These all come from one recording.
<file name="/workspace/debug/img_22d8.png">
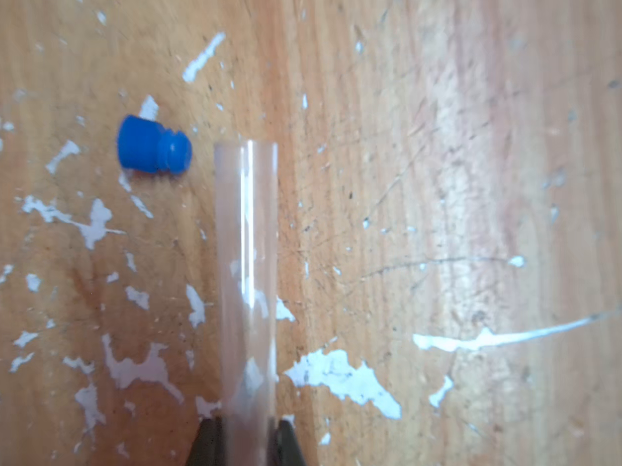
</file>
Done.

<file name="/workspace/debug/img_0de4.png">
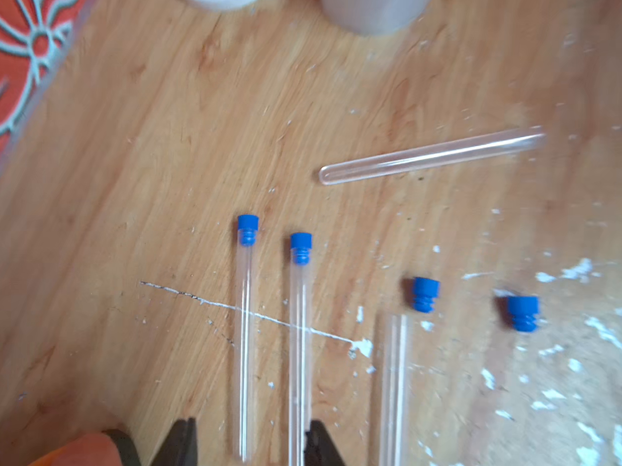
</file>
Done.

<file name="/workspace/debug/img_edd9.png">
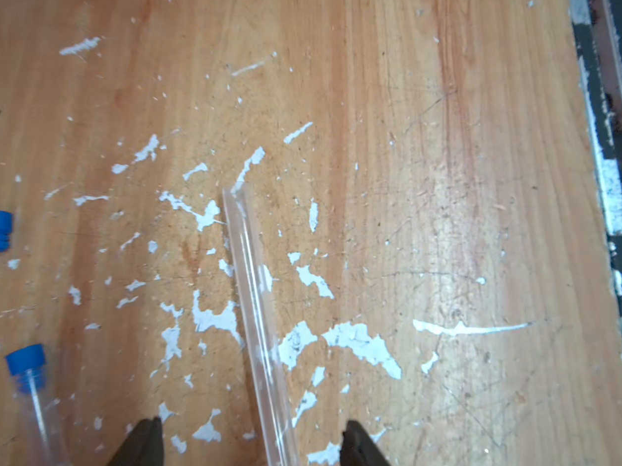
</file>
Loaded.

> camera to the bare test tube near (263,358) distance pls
Estimated at 161 millimetres.
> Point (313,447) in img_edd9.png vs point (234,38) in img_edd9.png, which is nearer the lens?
It's point (313,447) in img_edd9.png.
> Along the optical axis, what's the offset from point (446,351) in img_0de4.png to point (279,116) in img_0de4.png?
By about 56 millimetres.
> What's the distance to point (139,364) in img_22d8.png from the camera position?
Roughly 113 millimetres from the viewpoint.
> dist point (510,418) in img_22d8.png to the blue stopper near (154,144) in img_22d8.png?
About 138 millimetres apart.
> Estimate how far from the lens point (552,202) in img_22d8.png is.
The depth is 113 millimetres.
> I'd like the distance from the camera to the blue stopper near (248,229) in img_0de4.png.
Depth: 251 millimetres.
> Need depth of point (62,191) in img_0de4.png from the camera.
That's 276 millimetres.
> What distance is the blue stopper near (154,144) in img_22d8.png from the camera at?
Roughly 101 millimetres.
